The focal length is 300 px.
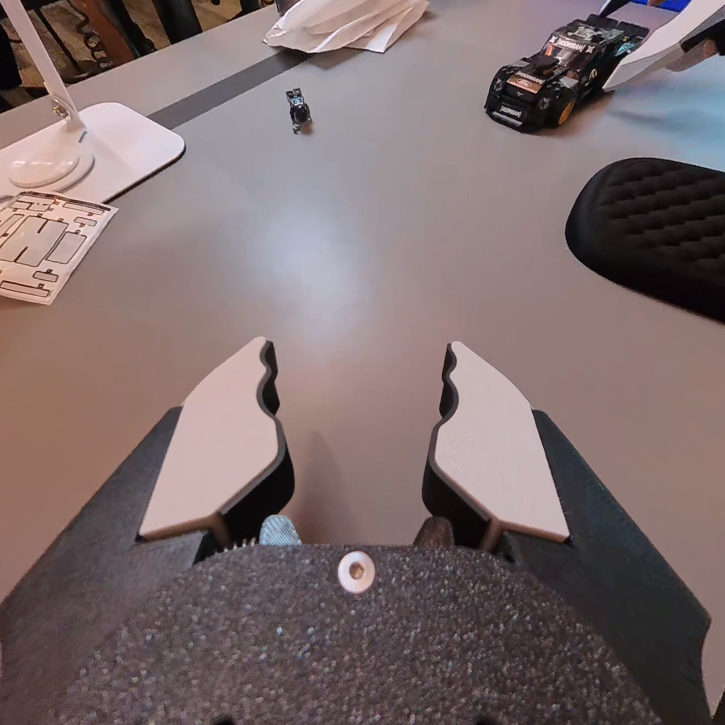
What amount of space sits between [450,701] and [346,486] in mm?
131

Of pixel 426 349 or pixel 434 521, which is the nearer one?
pixel 434 521

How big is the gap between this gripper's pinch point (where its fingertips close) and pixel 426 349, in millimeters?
70

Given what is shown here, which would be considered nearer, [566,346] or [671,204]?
[566,346]

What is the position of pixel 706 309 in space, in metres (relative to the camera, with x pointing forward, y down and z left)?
(0.194, -0.034, -0.220)

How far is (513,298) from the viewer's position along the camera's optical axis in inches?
8.35

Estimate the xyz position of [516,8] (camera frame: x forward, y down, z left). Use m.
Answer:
(0.423, -0.493, -0.214)

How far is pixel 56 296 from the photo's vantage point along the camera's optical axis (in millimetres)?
233

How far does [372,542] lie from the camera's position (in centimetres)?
15.2

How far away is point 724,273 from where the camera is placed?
0.19 metres

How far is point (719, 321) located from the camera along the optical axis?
195 millimetres

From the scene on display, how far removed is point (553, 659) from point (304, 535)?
5.36 inches

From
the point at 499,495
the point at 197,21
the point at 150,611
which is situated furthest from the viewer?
the point at 197,21

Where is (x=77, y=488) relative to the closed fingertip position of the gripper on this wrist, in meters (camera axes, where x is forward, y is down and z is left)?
(0.027, 0.080, 0.158)

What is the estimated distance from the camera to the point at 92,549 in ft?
0.18

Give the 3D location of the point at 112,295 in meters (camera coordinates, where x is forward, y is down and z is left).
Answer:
(0.232, -0.051, 0.190)

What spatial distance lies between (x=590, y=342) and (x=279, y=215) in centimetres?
25.5

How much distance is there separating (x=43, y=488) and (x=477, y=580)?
23.6cm

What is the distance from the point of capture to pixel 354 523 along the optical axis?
0.513ft

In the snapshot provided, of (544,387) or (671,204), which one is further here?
(671,204)

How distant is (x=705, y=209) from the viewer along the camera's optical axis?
8.32 inches

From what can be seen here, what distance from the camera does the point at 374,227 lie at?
250mm

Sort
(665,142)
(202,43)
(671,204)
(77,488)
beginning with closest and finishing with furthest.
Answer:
(77,488) < (671,204) < (665,142) < (202,43)

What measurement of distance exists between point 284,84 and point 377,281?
32.3 centimetres

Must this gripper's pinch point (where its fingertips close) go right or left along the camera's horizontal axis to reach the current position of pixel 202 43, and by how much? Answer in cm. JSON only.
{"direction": "left", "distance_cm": 22.3}

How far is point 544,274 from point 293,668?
0.25m

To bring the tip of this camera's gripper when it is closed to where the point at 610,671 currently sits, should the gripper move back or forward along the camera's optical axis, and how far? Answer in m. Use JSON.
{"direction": "back", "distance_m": 0.104}
